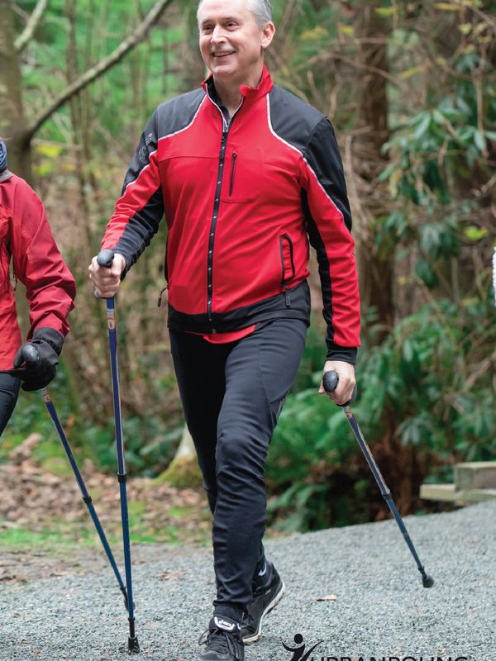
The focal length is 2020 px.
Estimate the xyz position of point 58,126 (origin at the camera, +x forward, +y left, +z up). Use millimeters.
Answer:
(24906, 2344, 2518)

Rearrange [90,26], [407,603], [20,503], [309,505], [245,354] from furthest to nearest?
[90,26] → [309,505] → [20,503] → [407,603] → [245,354]

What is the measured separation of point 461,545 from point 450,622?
4.25 metres

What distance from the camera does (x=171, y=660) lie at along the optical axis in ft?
23.5

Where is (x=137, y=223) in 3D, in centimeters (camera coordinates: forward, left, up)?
(758, 41, 40)

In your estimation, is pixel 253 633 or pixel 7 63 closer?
pixel 253 633

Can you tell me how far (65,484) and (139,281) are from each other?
6058 millimetres

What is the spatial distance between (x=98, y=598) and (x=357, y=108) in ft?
42.4

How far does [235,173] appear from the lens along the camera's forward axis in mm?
7250

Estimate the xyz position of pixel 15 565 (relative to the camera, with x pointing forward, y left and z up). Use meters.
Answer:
(12.61, 1.46, -1.47)

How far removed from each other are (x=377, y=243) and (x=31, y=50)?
29.2ft

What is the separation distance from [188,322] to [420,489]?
11937 mm

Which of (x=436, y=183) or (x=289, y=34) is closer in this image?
(x=436, y=183)

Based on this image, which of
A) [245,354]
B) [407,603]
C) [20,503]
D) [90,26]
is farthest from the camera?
[90,26]

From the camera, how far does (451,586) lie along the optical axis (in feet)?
32.5

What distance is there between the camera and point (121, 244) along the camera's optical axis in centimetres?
730

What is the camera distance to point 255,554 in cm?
680

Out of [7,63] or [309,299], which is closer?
[309,299]

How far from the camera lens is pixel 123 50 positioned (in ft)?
61.0

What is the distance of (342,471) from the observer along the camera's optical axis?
818 inches

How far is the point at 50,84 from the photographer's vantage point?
85.6 feet

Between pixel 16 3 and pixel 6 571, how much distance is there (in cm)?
1518

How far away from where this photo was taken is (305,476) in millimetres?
20766
